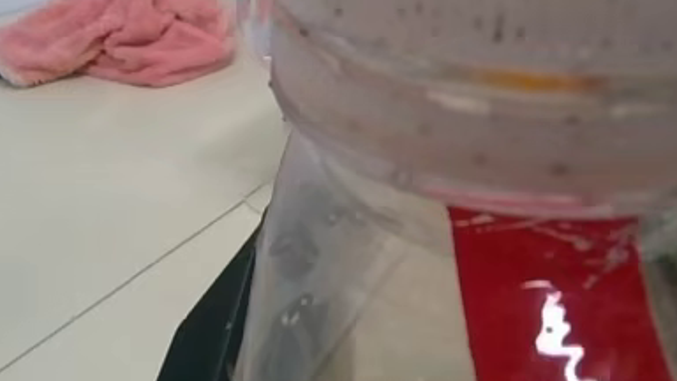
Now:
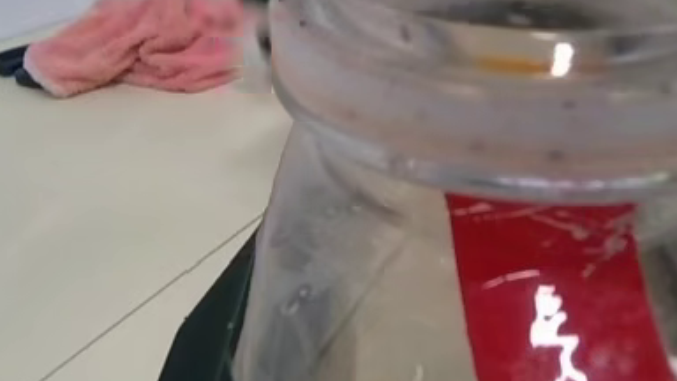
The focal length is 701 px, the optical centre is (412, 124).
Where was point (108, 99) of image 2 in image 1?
[71, 91]
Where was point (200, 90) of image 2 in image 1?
[167, 85]
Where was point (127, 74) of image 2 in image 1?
[91, 67]
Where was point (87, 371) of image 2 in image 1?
[42, 370]
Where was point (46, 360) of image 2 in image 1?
out of view
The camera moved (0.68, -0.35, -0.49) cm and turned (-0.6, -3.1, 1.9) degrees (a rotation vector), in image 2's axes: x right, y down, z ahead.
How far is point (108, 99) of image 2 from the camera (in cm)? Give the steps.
Same point in image 1: (71, 91)
Lens distortion: small
Corrected for the turn = (71, 91) rotated by (0.6, 3.1, -1.9) degrees = (116, 95)
Shift in x = 116 − 108 = 8 px, too small to triangulate
Estimated depth ≈ 55.2 cm
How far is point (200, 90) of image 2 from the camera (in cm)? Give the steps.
Same point in image 1: (167, 85)
Lens distortion: small
Corrected for the turn = (167, 85) rotated by (0.6, 3.1, -1.9) degrees = (207, 86)
Shift in x = 207 − 200 = 7 px, too small to triangulate
Estimated depth ≈ 57.0 cm
